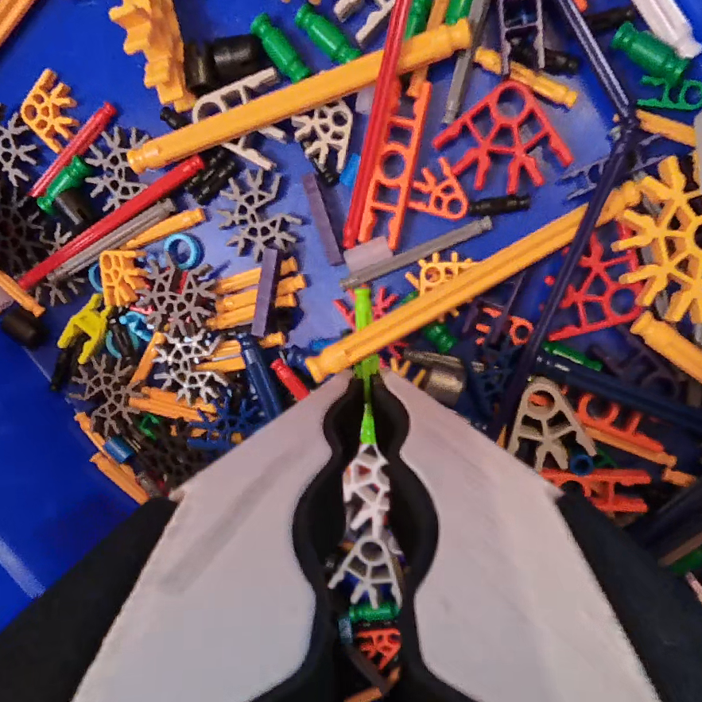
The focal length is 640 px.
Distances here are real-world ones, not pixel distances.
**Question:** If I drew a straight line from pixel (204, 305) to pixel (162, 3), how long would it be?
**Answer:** 7.0cm.

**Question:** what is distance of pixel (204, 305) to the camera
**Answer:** 17.6cm.

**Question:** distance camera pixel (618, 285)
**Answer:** 15.3cm.

